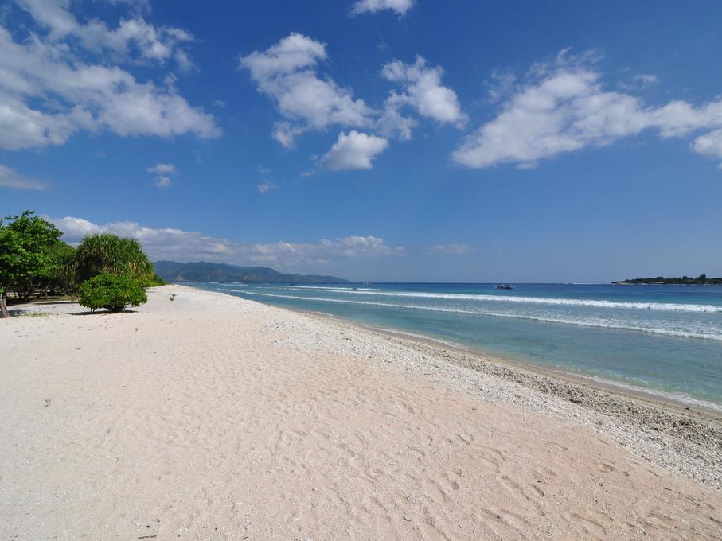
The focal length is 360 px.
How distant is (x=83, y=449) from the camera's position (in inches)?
167

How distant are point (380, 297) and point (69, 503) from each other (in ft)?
163

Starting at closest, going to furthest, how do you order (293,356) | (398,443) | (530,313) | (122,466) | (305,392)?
(122,466) → (398,443) → (305,392) → (293,356) → (530,313)

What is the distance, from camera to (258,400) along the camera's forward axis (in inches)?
239

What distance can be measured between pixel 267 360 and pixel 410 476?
575 centimetres

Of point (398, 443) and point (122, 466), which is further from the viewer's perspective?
point (398, 443)

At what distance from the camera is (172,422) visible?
16.7 feet

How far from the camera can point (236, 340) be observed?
11.8 meters

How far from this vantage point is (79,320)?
16217 millimetres

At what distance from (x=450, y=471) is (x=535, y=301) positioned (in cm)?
3988

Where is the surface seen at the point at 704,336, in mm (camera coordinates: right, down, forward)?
(15204, 2949, 16260)

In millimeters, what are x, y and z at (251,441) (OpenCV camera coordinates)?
(-1434, 2251, 4613)

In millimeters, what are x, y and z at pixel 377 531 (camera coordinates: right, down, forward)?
(144, 2309, 3130)

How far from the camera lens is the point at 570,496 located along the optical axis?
12.4 ft

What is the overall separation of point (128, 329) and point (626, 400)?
52.0 feet

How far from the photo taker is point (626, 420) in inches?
256

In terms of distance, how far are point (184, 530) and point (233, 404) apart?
2957mm

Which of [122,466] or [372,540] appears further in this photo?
[122,466]

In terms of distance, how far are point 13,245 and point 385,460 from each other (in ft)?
70.8

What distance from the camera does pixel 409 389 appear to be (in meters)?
7.06

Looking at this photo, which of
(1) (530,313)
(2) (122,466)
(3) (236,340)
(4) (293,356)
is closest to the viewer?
(2) (122,466)

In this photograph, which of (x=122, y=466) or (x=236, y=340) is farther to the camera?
(x=236, y=340)

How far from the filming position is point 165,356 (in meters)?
9.14
